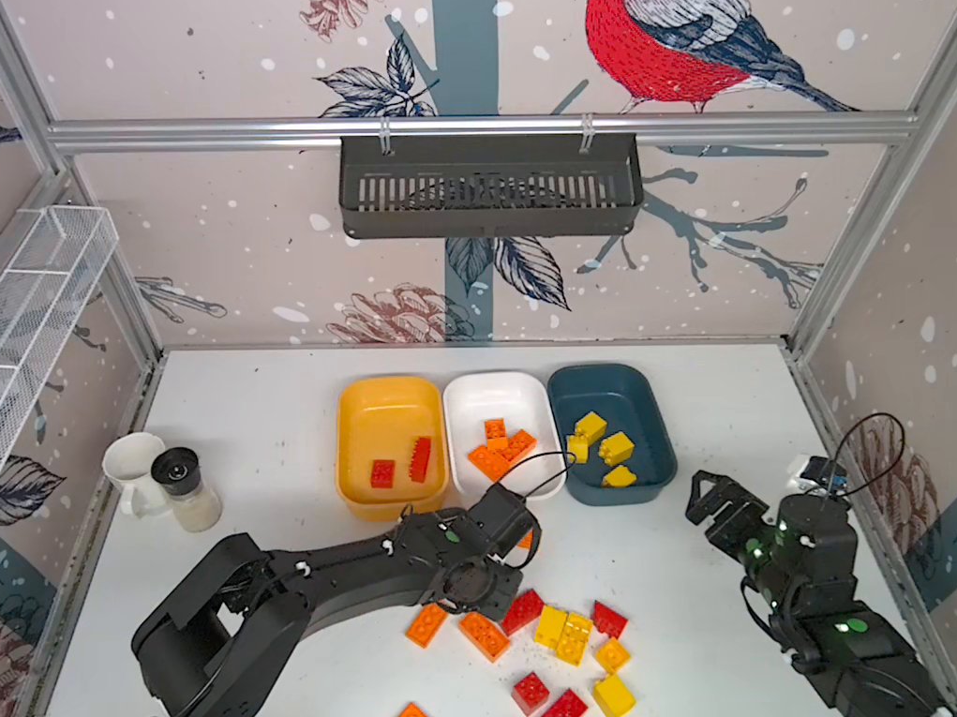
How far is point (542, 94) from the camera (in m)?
0.946
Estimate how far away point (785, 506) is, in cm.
64.0
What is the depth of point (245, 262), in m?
1.147
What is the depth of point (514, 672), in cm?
86.4
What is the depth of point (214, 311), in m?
1.226
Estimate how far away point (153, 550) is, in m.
0.980
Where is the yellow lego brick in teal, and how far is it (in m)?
(591, 427), 1.075 m
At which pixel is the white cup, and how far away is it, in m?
(128, 461), 0.958 m
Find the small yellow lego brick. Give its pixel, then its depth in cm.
(614, 656), 87.2 cm
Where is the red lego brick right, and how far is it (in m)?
(609, 622), 0.882 m
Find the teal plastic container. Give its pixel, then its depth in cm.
(618, 446), 105.6 cm
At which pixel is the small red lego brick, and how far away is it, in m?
(530, 694), 0.811 m
